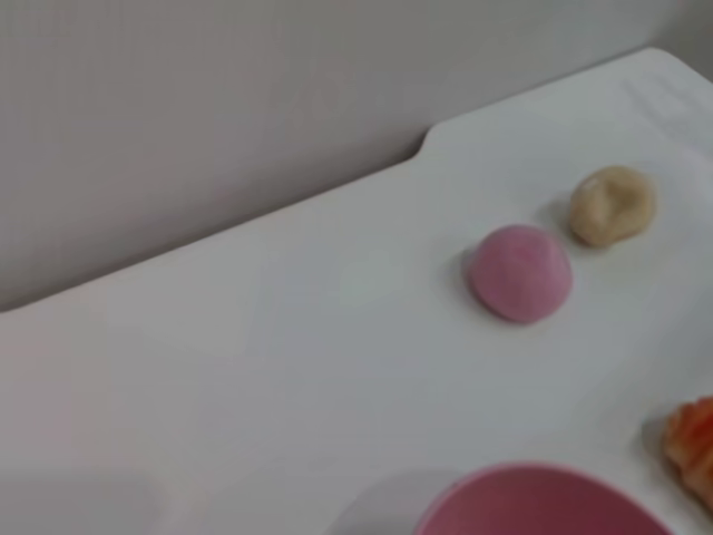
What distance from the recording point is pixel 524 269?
1.386 feet

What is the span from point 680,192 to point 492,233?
0.24 m

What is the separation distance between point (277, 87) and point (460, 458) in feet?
0.78

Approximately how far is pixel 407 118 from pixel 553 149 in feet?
0.46

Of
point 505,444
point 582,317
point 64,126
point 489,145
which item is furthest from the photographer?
point 489,145

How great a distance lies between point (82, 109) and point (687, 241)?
457 millimetres

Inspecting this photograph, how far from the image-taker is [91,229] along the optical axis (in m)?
0.39

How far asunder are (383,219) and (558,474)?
0.23 m

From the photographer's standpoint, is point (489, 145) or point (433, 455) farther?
point (489, 145)

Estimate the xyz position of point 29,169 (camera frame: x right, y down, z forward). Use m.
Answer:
(-0.154, -0.048, 0.330)

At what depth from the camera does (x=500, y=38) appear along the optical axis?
0.53 m

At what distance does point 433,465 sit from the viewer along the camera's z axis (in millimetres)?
362

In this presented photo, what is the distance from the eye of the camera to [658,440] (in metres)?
0.41

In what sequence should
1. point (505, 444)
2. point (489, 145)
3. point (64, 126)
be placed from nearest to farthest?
point (64, 126) → point (505, 444) → point (489, 145)

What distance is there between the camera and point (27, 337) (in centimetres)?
35.1

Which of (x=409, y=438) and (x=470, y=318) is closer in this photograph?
(x=409, y=438)

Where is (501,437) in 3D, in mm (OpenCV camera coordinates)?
(86, 94, 384)

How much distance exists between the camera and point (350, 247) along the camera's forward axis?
449mm

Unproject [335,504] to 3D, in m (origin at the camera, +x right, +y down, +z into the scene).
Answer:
(-0.006, 0.115, 0.334)

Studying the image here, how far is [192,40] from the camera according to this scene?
338 mm

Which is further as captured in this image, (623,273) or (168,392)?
(623,273)

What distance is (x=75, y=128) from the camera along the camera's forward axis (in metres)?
0.33

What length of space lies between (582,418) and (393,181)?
21.1cm
